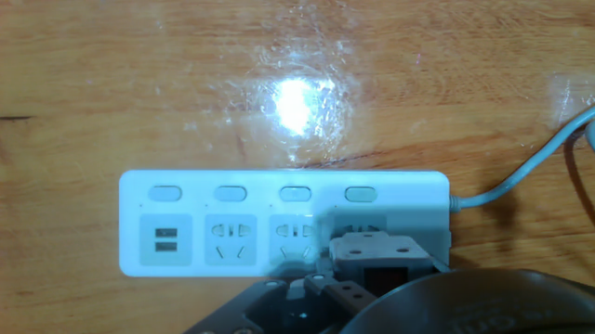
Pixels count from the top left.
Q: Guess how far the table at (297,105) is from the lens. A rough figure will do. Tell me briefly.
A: Maybe 12 in.
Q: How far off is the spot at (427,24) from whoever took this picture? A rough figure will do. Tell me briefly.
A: About 12 in from the camera.
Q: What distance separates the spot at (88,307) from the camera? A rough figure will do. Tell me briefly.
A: Its depth is about 12 in.
